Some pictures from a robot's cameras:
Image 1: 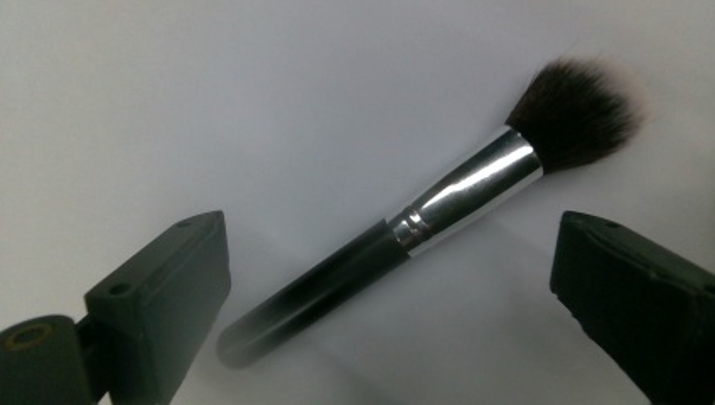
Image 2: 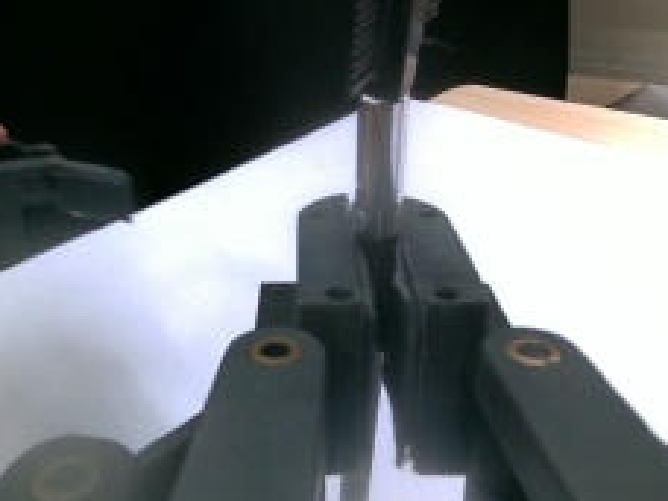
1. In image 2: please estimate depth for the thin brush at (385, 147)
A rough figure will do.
about 87 mm
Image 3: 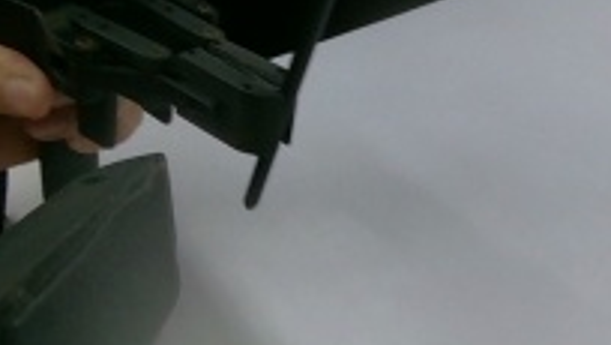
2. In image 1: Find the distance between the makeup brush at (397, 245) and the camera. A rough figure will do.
about 120 mm
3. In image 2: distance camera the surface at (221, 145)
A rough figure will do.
about 1327 mm
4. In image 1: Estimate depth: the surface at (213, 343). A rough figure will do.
about 144 mm
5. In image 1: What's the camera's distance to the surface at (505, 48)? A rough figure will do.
about 132 mm
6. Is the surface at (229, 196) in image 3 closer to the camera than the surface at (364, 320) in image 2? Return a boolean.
false
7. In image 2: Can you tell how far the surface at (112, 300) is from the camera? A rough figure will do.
about 440 mm
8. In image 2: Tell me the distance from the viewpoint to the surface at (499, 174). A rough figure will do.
about 469 mm
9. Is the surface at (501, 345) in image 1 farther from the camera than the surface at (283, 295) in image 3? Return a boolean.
false
